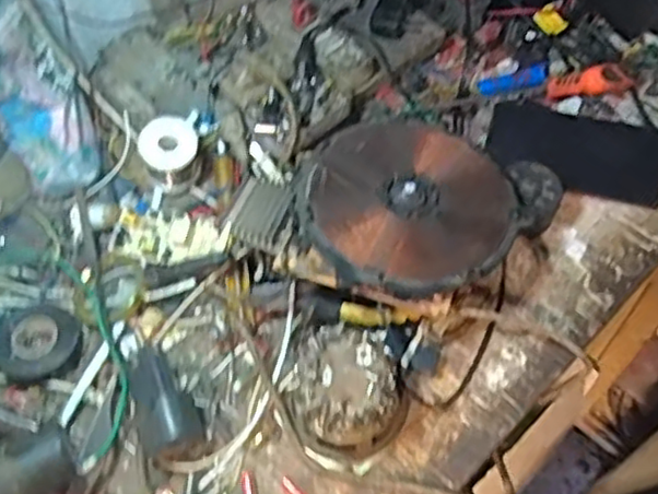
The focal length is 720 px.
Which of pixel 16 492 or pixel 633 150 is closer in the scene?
pixel 16 492

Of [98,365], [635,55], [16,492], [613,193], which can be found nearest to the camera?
[16,492]

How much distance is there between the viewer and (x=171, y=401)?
0.55 m

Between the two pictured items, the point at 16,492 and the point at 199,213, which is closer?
the point at 16,492

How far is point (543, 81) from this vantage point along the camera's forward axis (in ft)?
2.41

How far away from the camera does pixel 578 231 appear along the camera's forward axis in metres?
0.66

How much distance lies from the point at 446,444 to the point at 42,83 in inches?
18.28

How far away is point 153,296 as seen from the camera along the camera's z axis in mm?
615

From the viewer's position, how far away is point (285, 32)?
748mm

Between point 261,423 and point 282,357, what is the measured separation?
55mm

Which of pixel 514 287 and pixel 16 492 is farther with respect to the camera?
pixel 514 287

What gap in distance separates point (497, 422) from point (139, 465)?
286 mm

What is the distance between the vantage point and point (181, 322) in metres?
0.62

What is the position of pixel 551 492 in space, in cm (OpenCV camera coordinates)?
(40.0, 44.2, 132.1)

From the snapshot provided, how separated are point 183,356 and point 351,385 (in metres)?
0.16

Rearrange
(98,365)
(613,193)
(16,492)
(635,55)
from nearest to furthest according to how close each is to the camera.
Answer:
(16,492) → (98,365) → (613,193) → (635,55)

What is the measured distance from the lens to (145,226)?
2.133 ft

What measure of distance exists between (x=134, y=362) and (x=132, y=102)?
0.835ft

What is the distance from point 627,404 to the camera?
1.28 metres

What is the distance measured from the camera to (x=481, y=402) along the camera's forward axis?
58.6 cm

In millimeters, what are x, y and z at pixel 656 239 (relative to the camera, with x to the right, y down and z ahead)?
(292, -6, 653)

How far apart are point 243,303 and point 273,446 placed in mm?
123

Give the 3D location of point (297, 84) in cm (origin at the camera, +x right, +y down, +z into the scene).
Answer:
(-3.1, -16.0, 70.6)
